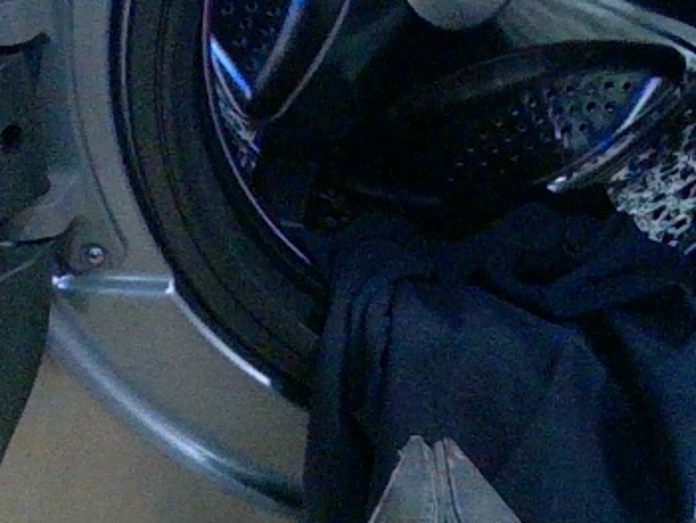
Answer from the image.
[request] Looking at this photo, what's the depth of the point at (142,219) (m)? Tell me briefly.
[reply] 0.395 metres, roughly.
[request] Judging from the image, how far is the point at (142,219) from the point at (587,323) (m)? Tell me briefly.
[reply] Roughly 0.257 metres.
[request] Which has the lower depth value, the point at (60,382) or the point at (444,30)? Answer in a sentence.
[reply] It's the point at (60,382).
[request] If I'm looking through this camera, how far away is the point at (587,323) (m)? Answer in a sentence.
[reply] It's about 0.461 metres away.
